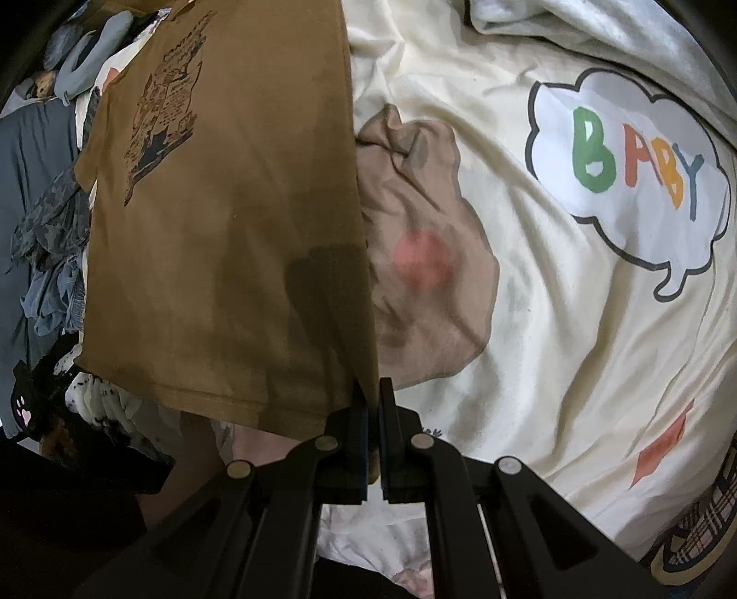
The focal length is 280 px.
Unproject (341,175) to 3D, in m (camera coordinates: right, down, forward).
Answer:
(-0.014, -0.071, 0.136)

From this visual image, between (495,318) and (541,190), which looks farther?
(495,318)

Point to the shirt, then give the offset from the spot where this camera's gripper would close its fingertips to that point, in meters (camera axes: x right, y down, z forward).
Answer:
(221, 221), offset (-0.091, -0.092, 0.021)

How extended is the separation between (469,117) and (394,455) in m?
0.160

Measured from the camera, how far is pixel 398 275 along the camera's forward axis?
0.167 m

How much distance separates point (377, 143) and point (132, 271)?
7.99 inches

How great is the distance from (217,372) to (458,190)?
0.183m

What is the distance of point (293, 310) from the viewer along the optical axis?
0.478 feet

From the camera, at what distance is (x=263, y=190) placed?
14.3cm

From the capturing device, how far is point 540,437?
0.150m

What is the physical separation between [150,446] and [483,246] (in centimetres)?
61.3

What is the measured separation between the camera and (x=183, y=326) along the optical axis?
0.160 meters

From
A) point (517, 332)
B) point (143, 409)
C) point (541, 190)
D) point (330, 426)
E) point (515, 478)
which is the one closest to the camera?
point (515, 478)

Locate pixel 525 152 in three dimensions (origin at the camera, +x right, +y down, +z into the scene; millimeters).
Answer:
(84, -86, 117)

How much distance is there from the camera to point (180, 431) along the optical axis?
315 mm

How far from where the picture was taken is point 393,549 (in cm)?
21.1

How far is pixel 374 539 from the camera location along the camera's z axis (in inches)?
8.47

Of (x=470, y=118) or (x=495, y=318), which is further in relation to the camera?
(x=495, y=318)
